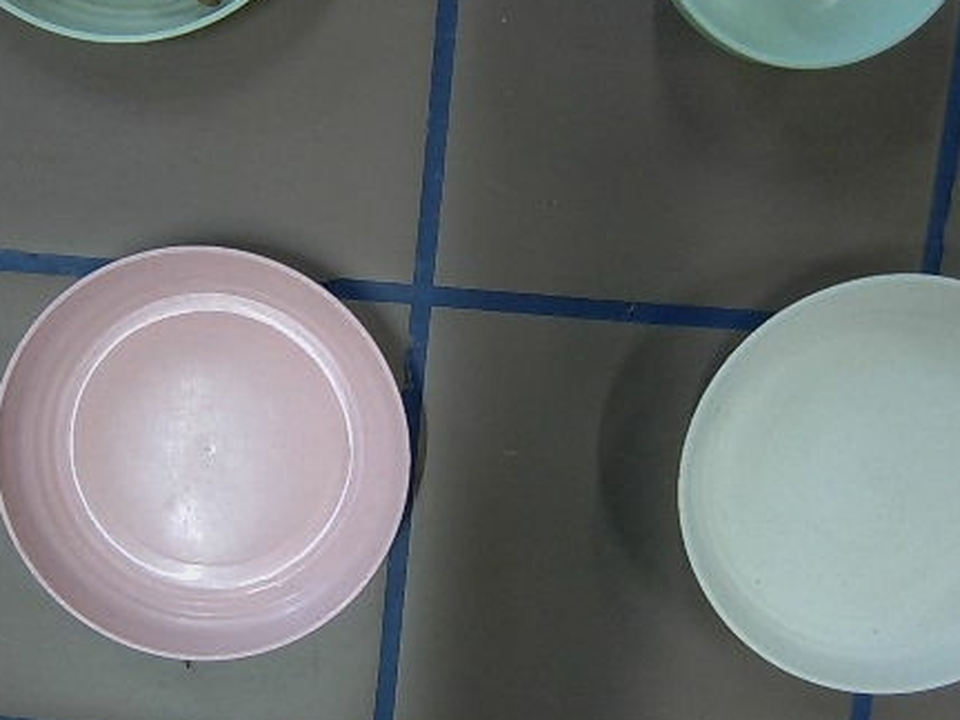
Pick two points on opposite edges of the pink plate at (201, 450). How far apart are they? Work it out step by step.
Actual span ~ 20.4 cm
Endpoints: (201, 247), (201, 661)
Span in the image = 661 - 247 = 414 px
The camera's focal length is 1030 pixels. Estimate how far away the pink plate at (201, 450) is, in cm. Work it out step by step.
Distance from the camera = focal length * actual span / span in the image = 1030 * 20.4 / 414 = 50.8 cm
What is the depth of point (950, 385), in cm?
49.5
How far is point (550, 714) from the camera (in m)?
0.53
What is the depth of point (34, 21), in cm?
46.8
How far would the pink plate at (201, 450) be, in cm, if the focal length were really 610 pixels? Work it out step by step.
Distance from the camera = focal length * actual span / span in the image = 610 * 20.4 / 414 = 30.1 cm
